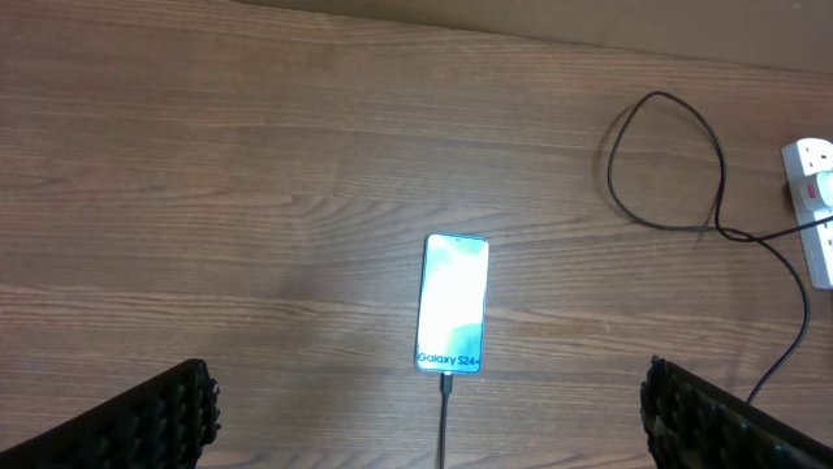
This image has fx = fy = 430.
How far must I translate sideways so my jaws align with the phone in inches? 1.6 inches right
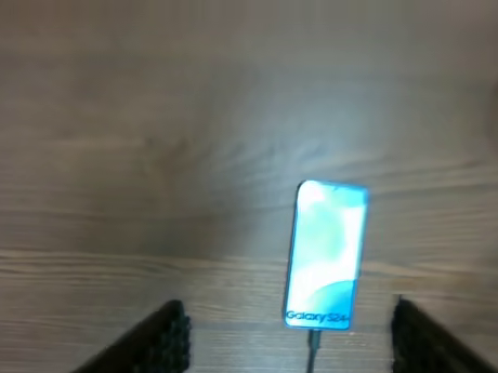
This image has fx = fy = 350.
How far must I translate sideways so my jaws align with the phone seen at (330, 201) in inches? 2.1 inches right
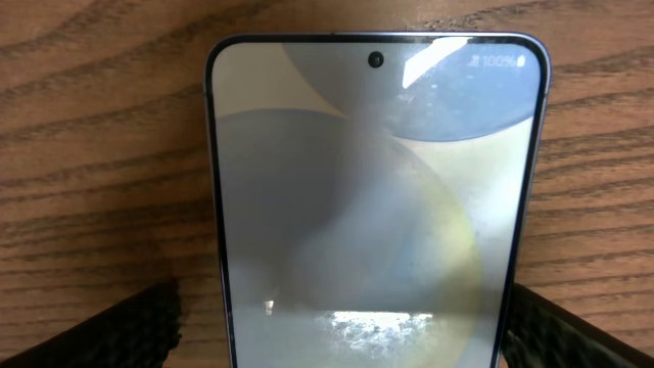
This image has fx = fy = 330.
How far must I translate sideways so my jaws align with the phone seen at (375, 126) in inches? 0.5 inches right
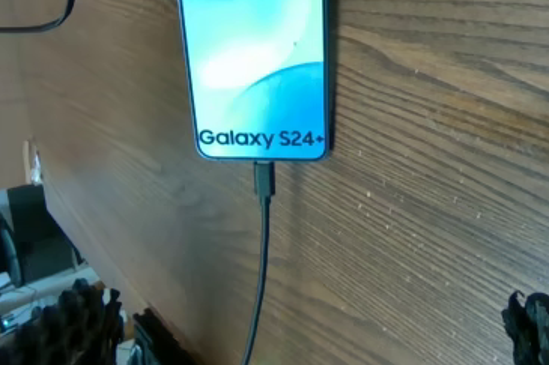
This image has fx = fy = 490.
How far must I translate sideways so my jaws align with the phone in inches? 1.4 inches left
